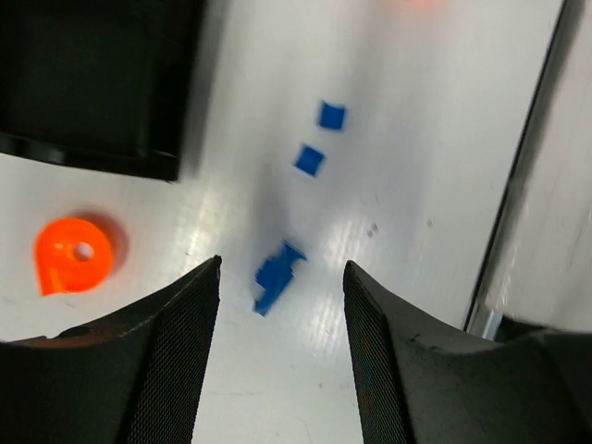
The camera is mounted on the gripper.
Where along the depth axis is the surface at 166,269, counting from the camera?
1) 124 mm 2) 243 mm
2
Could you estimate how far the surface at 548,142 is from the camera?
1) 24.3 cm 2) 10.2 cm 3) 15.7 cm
1
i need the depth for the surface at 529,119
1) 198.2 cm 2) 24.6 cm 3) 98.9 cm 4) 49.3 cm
2
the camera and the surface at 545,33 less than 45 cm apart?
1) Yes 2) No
1
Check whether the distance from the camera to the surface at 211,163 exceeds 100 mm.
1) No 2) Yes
2
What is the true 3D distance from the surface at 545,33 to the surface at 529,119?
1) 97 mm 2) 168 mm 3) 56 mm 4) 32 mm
3
